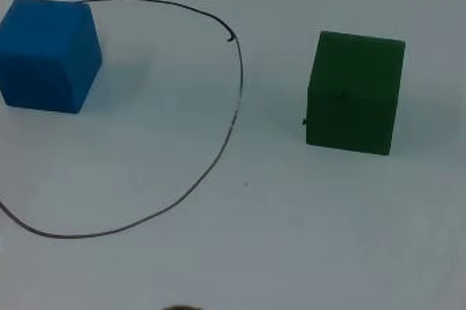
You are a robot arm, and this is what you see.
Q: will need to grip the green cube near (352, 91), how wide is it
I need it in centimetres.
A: About 4.9 centimetres, judging by the image.
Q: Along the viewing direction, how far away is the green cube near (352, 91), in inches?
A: Its depth is about 17.5 inches.
